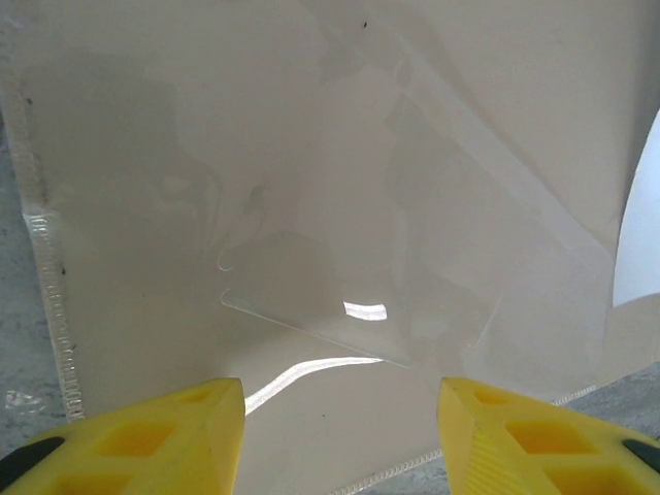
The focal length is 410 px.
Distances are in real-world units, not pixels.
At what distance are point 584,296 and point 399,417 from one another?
92mm

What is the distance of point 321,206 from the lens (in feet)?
0.339

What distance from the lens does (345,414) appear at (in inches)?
4.88

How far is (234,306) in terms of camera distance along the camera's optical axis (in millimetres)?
100

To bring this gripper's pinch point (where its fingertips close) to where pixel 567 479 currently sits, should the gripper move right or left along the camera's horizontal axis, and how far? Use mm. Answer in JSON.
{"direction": "right", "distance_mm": 32}

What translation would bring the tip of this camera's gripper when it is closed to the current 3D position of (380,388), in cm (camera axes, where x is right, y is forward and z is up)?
(1.3, 3.4, -0.9)

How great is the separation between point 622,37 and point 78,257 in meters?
0.175

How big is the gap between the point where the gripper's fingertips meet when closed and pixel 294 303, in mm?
27

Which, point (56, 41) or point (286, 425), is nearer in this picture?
point (56, 41)

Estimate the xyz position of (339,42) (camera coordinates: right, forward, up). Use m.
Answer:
(0.001, 0.095, 0.048)

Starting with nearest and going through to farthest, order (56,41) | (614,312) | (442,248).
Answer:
(56,41)
(442,248)
(614,312)

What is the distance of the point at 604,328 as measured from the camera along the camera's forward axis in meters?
0.175

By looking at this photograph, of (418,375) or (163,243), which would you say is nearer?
(163,243)

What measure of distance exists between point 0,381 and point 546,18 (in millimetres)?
167

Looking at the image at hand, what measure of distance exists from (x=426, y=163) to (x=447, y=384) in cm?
6.0

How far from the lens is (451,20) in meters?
0.106

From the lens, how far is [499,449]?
0.060 meters

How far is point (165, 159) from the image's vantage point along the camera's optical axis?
85 mm

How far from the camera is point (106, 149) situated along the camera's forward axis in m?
0.080

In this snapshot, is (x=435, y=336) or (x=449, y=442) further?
(x=435, y=336)

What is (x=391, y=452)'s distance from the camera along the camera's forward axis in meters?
0.137

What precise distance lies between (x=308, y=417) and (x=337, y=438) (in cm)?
1.5

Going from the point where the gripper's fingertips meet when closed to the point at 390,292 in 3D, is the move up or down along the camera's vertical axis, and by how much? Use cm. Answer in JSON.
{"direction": "up", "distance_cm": 2.2}

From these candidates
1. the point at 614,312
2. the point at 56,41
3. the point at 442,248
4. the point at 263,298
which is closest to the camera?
the point at 56,41

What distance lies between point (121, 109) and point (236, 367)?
0.066 meters

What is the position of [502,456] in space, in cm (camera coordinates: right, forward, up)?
(2.5, 5.9, -3.0)

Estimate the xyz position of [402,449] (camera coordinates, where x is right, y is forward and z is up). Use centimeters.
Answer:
(2.3, 13.9, -6.9)
